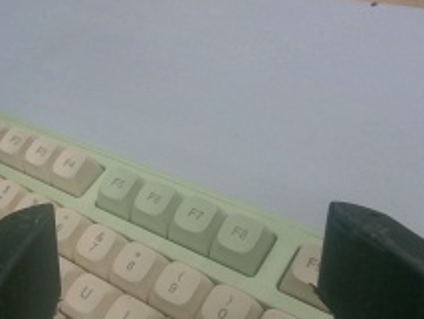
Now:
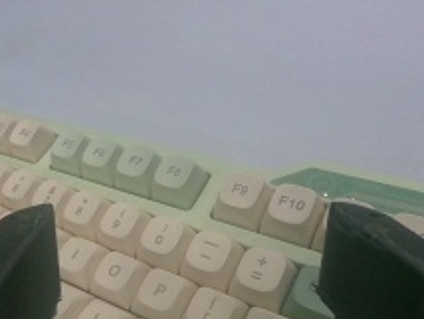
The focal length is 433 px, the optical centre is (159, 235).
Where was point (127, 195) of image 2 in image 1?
[182, 249]
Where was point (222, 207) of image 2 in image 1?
[294, 281]
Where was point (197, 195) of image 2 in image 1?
[262, 260]
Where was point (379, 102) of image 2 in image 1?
out of view
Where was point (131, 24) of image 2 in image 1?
[177, 39]
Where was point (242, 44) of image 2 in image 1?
[297, 76]
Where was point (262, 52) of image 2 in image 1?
[319, 87]
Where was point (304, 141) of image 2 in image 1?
[366, 196]
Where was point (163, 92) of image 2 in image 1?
[211, 121]
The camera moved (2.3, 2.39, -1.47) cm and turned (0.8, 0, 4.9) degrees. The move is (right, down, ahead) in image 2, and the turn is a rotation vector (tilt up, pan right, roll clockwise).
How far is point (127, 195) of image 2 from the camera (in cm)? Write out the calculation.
In image 1: (182, 249)
Lens distortion: small
Corrected for the turn = (182, 249) rotated by (-0.8, 0, -4.9) degrees = (183, 253)
Parallax in y = 253 - 195 = 58 px
Pixels from centre = 253 - 235 = 18 px
Depth = (focal length · move down - pixels from centre · move ahead) / parallax = (433 · 2.39 - 18 · (-1.47)) / 58 = (1034.87 - (-26.46)) / 58 = 1061.33 / 58 = 18.3 cm
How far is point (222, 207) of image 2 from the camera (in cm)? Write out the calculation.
In image 1: (294, 281)
Lens distortion: small
Corrected for the turn = (294, 281) rotated by (-0.8, 0, -4.9) degrees = (298, 275)
Parallax in x = 298 - 222 = 76 px
Pixels from centre = 298 - 159 = 139 px
Depth = (focal length · move right - pixels from centre · move ahead) / parallax = (433 · 2.3 - 139 · (-1.47)) / 76 = (995.9 - (-204.33)) / 76 = 1200.23 / 76 = 15.8 cm
